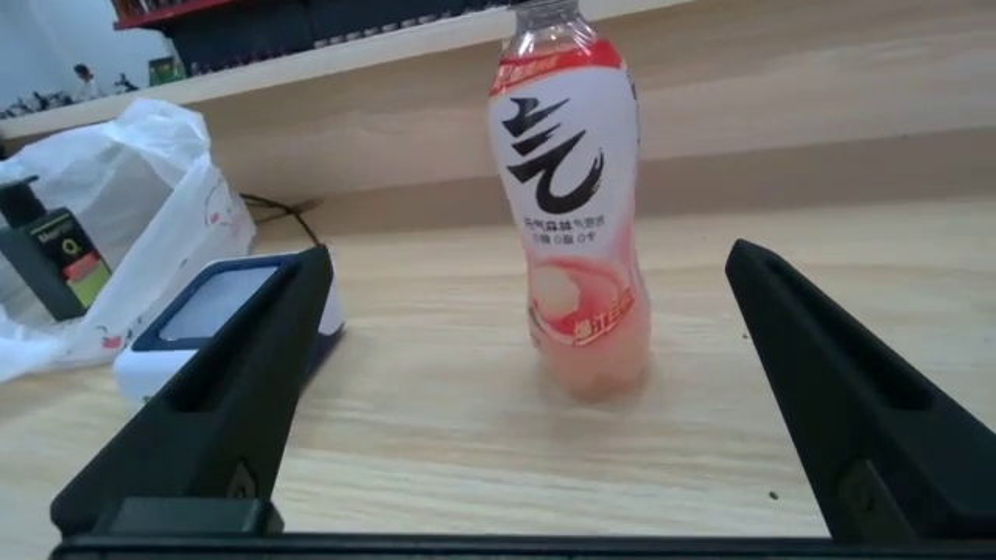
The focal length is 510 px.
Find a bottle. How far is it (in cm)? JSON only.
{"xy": [562, 108], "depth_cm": 19.1}
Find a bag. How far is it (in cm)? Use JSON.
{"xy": [126, 170], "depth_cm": 56.0}
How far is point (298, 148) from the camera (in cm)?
67.1
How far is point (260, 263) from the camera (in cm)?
35.2
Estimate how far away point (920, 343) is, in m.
0.260
